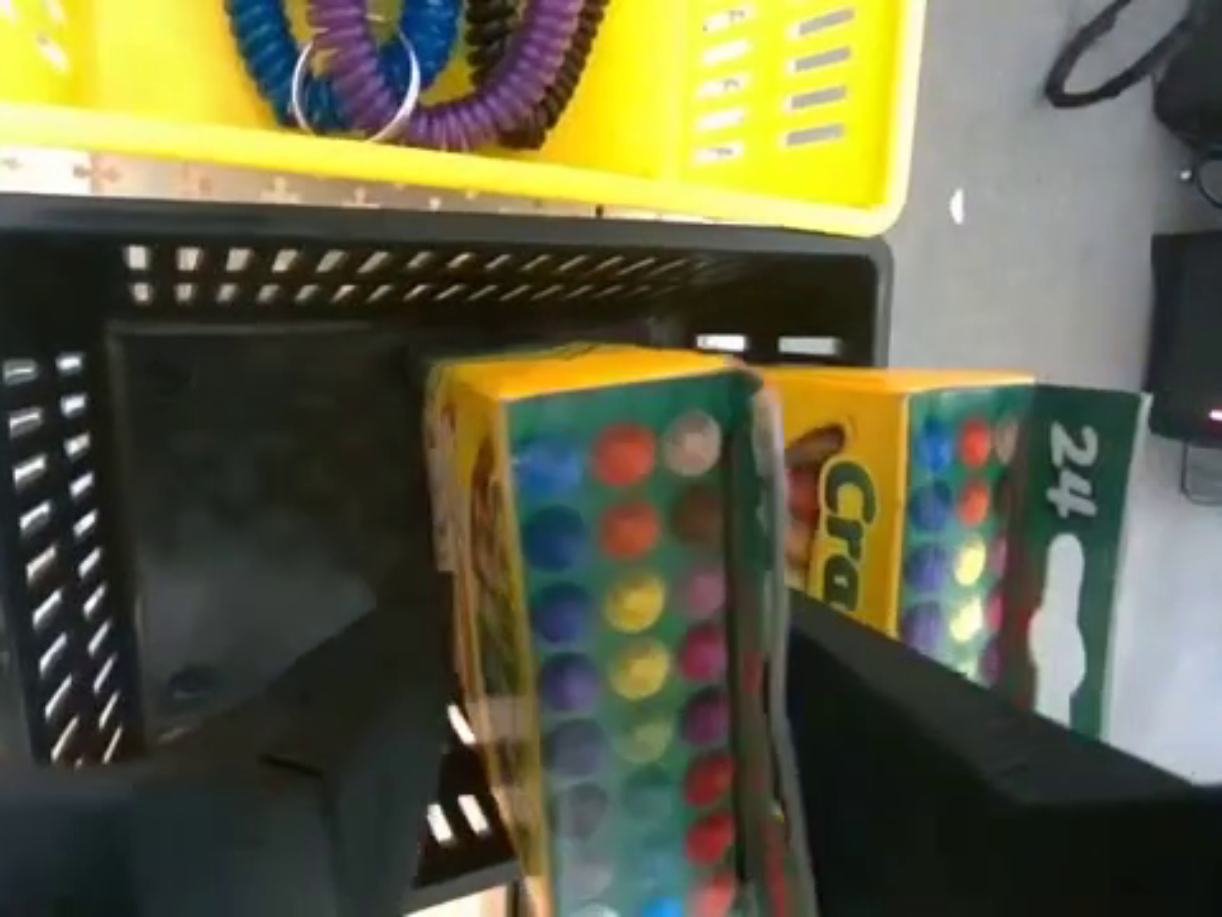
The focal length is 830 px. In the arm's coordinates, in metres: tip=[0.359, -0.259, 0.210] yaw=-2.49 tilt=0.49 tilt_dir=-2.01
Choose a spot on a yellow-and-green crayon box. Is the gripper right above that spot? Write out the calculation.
Yellow-and-green crayon box: at (614, 533)
Going straight down, the gripper lands at: (611, 603)
Error right in the picture ~ -0.013 m
Error up in the picture ~ 0.016 m
Picture right, in the arm's axes = (cos(yaw), sin(yaw)) = (cos(-2.49), sin(-2.49)) = (-0.795, -0.606)
Picture up, in the arm's axes = (-sin(yaw), cos(yaw)) = (0.606, -0.795)
Move = error right * picture right + error up * picture up = -0.013 * (-0.795, -0.606) + 0.016 * (0.606, -0.795) = (0.020, -0.005) m
Target = tip + move = (0.359, -0.259) + (0.020, -0.005) = (0.379, -0.264) m
Length of the move = sqrt(0.020**2 + (-0.005)**2) = 0.021 m
Lined up (within 0.02 m)? 0.021 >= 0.02, so no
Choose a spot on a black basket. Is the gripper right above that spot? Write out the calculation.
Black basket: at (29, 383)
Going straight down, the gripper lands at: (611, 603)
Error right in the picture ~ -0.070 m
Error up in the picture ~ 0.029 m
Picture right, in the arm's axes = (cos(yaw), sin(yaw)) = (cos(-2.49), sin(-2.49)) = (-0.795, -0.606)
Picture up, in the arm's axes = (-sin(yaw), cos(yaw)) = (0.606, -0.795)
Move = error right * picture right + error up * picture up = -0.070 * (-0.795, -0.606) + 0.029 * (0.606, -0.795) = (0.073, 0.019) m
Target = tip + move = (0.359, -0.259) + (0.073, 0.019) = (0.432, -0.240) m
Length of the move = sqrt(0.073**2 + 0.019**2) = 0.075 m
Lined up (within 0.02 m)? 0.075 >= 0.02, so no
